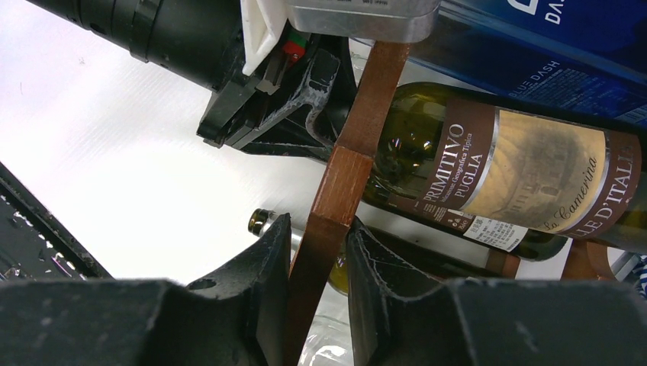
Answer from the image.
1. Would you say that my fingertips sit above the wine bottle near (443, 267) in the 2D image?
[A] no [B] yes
B
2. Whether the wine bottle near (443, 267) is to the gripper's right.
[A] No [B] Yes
B
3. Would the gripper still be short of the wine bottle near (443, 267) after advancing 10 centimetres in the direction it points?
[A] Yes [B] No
B
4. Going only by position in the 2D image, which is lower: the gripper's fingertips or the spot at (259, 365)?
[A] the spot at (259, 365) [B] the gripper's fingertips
A
